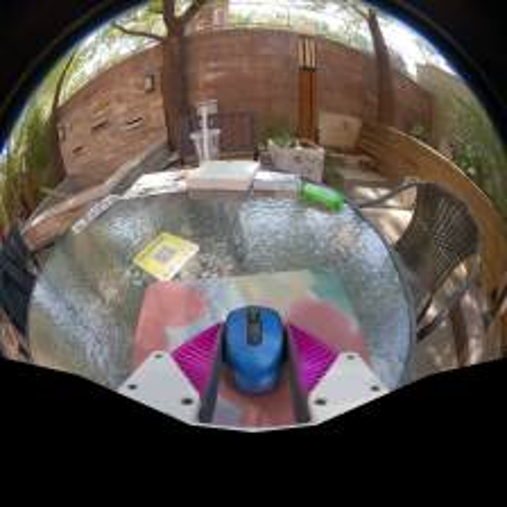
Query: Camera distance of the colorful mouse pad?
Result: 8.8 inches
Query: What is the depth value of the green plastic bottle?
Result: 14.5 inches
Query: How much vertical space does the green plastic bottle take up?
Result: 0.8 inches
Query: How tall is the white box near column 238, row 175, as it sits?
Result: 1.1 inches
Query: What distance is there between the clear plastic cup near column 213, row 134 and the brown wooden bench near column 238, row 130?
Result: 25.4 inches
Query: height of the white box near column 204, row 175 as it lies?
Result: 1.2 inches
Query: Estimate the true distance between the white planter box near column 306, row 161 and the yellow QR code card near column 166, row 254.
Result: 61.9 inches
